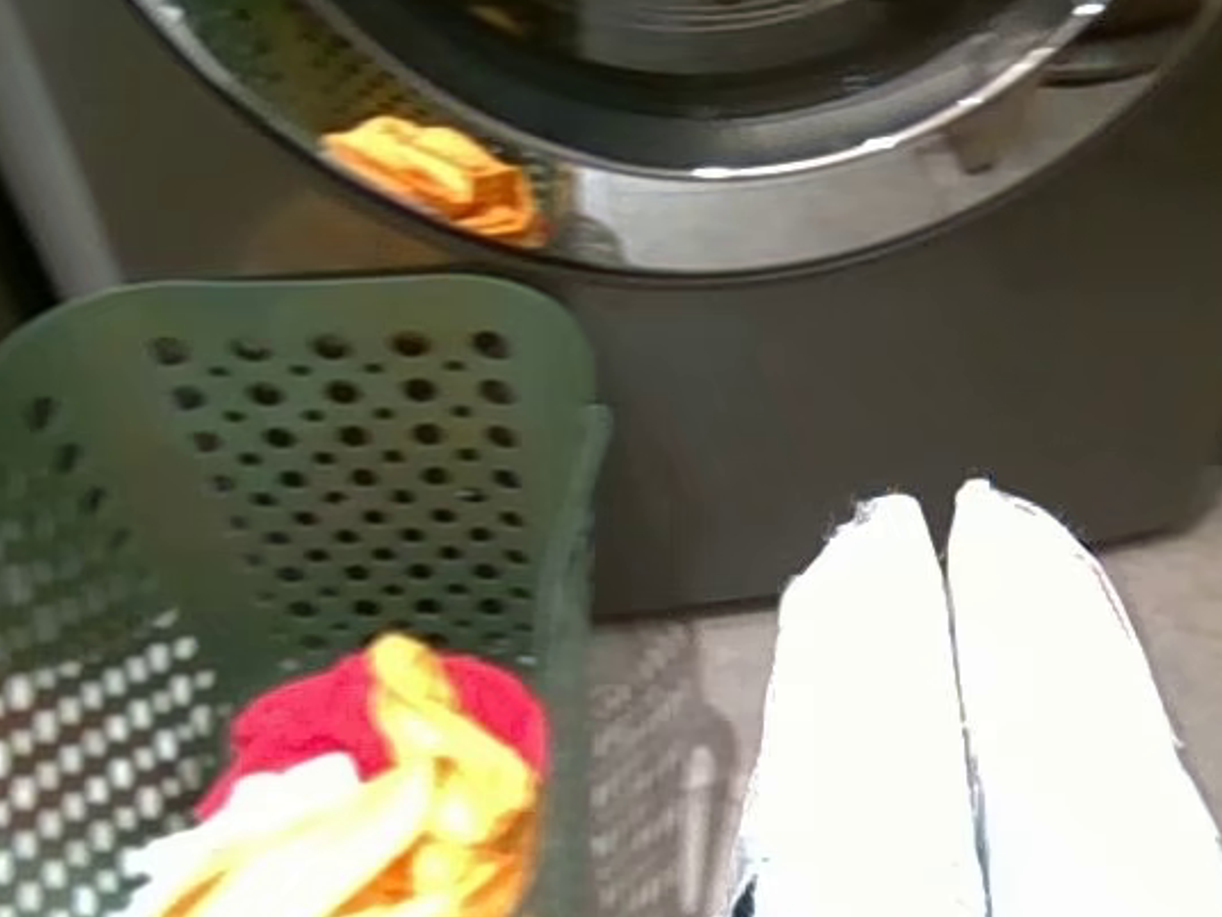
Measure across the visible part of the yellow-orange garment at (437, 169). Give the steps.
Actual span ≈ 9.4 cm
Endpoints: (349, 128), (541, 218)
Apparent span = √((541 - 349)² + (218 - 128)²) = 212 px
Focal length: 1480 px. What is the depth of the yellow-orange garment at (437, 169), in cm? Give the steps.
Distance from the camera = focal length · actual span / apparent span = 1480 · 9.4 / 212 = 65.6 cm
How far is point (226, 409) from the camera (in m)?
0.759
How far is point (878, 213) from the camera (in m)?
0.733
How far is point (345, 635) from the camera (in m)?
0.887
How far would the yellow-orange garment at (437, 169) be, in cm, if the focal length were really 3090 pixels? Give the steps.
Distance from the camera = focal length · actual span / apparent span = 3090 · 9.4 / 212 = 137.0 cm
